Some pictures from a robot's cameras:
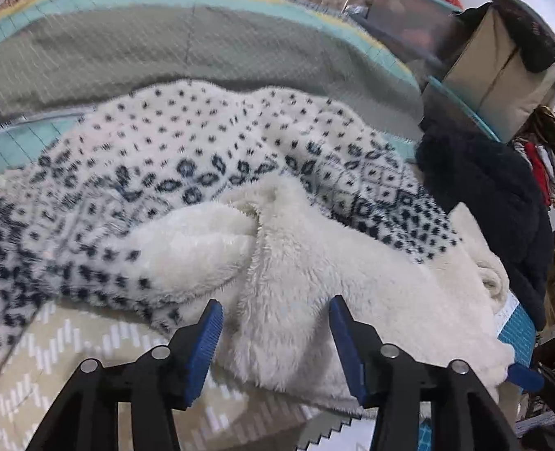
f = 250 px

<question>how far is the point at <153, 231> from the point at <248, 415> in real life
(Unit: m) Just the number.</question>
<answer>0.129</answer>
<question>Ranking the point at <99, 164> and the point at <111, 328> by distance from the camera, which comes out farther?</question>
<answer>point at <99, 164></answer>
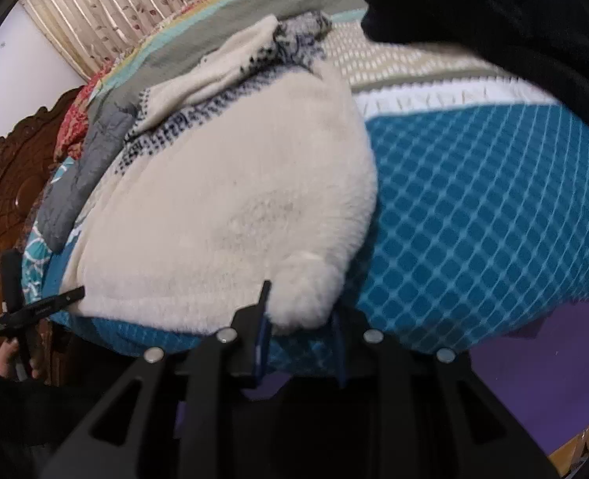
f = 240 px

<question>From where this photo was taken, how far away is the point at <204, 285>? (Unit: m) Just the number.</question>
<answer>0.144</answer>
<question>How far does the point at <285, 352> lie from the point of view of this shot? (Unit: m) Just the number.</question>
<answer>0.115</answer>
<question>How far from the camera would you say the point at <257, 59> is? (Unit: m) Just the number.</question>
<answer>0.265</answer>
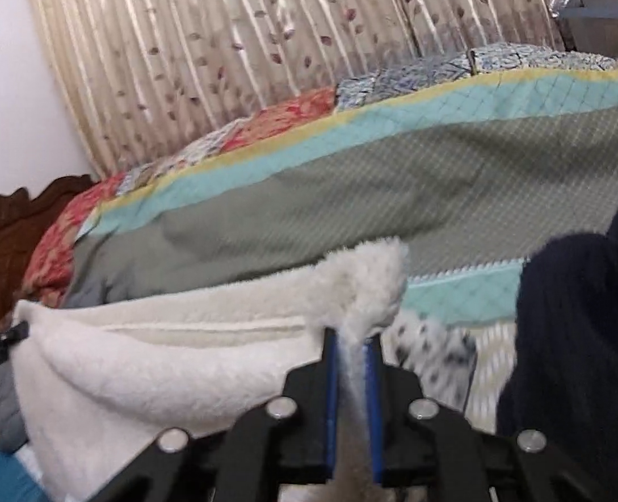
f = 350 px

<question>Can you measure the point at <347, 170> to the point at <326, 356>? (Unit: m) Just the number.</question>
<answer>0.431</answer>
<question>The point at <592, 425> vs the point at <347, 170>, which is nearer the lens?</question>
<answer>point at <592, 425></answer>
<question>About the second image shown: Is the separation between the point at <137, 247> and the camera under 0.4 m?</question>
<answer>yes</answer>
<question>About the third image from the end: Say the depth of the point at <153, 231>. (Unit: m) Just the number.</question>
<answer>0.129</answer>
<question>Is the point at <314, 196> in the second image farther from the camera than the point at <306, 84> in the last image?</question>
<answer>no</answer>
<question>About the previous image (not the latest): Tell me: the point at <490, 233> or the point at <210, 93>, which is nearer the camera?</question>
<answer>point at <490, 233></answer>
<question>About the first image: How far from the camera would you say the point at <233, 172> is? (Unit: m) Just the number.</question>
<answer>0.218</answer>
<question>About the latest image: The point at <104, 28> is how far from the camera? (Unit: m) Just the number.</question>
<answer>1.142</answer>
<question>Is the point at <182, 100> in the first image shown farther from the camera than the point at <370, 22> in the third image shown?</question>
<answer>no</answer>
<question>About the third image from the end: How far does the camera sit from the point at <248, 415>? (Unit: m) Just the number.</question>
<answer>0.127</answer>
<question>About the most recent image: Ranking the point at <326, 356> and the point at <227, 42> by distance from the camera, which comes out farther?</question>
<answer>point at <227, 42></answer>
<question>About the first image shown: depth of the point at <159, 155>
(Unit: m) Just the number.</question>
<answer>0.203</answer>
